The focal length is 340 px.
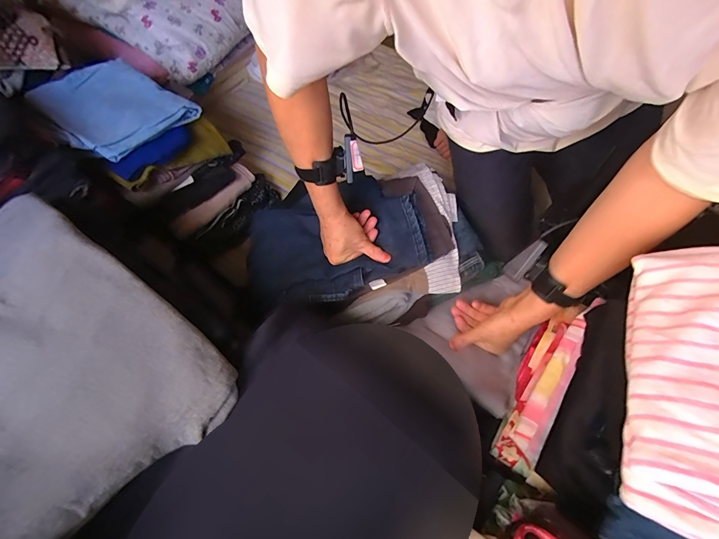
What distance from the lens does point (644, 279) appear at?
31.4 centimetres

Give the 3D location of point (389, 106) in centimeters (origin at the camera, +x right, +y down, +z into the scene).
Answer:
(10.3, -55.8, 116.0)

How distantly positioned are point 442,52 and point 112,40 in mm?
919

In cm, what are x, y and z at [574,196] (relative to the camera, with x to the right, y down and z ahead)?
(42.9, -14.6, 67.9)

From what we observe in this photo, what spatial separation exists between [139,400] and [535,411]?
18.96 inches

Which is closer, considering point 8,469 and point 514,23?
point 514,23

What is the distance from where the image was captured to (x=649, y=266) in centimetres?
31.7

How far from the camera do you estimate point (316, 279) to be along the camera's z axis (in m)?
0.563

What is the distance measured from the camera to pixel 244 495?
407 mm

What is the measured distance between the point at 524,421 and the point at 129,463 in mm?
468

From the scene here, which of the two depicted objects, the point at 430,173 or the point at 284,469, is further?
the point at 430,173

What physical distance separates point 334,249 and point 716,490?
46.6cm

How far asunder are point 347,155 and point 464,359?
0.361 m

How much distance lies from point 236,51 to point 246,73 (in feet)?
0.232

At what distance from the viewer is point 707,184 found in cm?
31.1

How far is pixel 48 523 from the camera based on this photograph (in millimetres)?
298

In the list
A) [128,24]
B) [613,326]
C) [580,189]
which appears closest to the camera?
[613,326]

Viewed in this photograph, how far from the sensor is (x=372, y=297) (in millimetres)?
555

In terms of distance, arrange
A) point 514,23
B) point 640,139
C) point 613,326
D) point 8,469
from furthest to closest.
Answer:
point 640,139, point 613,326, point 8,469, point 514,23

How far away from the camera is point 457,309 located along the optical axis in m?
0.570

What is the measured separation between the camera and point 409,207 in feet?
1.906

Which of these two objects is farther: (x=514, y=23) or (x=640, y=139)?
(x=640, y=139)

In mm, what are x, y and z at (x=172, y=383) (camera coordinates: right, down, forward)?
(-203, 123, 367)
